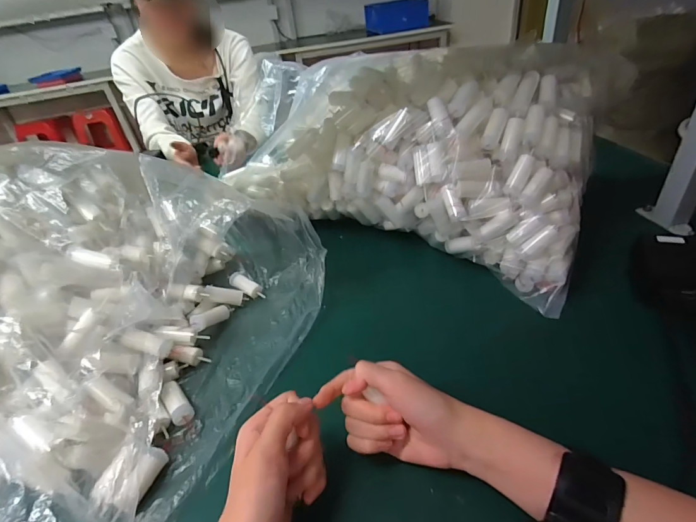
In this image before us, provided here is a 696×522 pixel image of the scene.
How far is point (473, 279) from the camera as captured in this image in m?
0.513

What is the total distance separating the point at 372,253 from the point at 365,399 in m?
0.321

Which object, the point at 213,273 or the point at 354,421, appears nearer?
the point at 354,421

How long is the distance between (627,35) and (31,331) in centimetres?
218.4

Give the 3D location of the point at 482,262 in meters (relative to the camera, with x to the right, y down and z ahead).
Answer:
(0.176, 0.002, 0.492)

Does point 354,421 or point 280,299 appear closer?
point 354,421

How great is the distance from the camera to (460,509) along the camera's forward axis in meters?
0.289

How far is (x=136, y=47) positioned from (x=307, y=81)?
0.716 metres

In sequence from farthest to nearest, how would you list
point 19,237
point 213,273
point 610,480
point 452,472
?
point 213,273
point 19,237
point 452,472
point 610,480

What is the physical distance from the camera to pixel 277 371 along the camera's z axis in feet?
1.363

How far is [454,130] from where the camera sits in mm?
446

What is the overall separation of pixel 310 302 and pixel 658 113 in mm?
1838

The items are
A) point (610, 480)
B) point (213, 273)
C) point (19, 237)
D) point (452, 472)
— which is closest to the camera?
point (610, 480)

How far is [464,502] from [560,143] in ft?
1.298

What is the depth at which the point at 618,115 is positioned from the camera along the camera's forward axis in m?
1.755

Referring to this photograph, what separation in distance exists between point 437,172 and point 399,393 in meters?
0.282

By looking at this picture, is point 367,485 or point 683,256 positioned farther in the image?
point 683,256

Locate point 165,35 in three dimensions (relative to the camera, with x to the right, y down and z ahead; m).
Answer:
(-0.494, -0.610, 1.016)

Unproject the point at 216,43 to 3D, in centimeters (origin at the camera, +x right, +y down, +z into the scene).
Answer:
(-37.6, -62.1, 107.5)

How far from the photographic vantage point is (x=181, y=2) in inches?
38.67

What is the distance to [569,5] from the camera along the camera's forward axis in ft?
2.090

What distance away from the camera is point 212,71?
3.642ft

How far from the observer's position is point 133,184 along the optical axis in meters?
0.479
